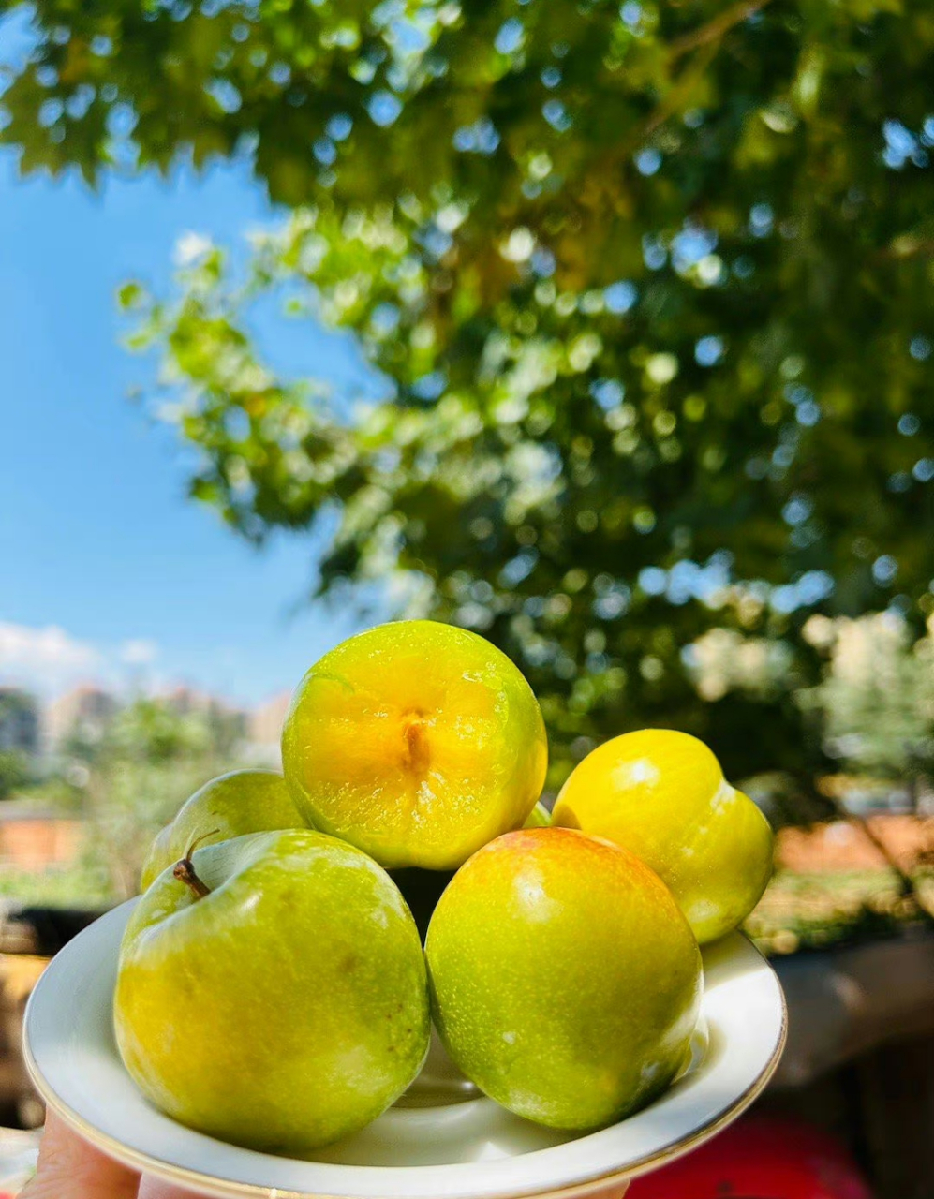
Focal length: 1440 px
Prompt: Width of the green plum at pixel x=273, y=990 please. Use inches.
Response: 2.1

